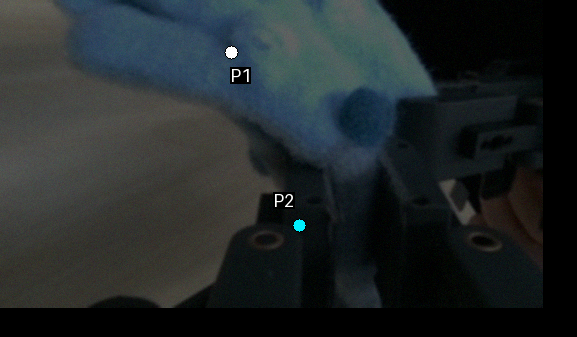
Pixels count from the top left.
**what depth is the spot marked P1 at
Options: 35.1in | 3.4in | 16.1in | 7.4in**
3.4in

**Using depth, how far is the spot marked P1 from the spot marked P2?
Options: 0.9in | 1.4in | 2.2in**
1.4in

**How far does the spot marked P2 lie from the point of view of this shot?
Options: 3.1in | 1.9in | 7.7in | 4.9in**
3.1in

